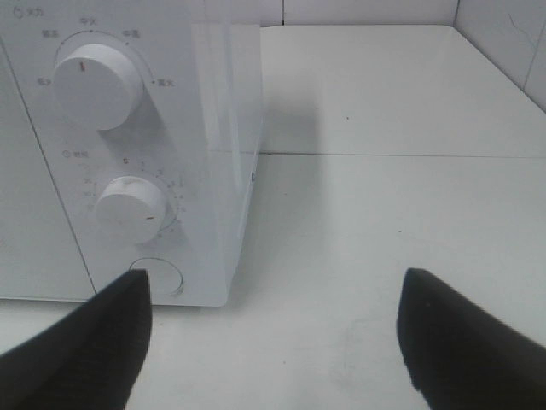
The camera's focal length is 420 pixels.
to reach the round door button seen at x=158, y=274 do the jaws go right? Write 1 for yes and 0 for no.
0
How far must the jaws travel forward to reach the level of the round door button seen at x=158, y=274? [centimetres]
14.9 cm
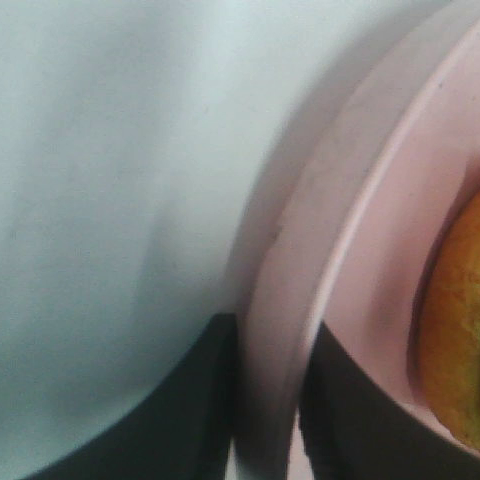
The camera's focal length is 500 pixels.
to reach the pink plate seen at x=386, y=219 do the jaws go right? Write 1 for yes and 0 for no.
1
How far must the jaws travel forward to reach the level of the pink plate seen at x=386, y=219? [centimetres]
2.6 cm
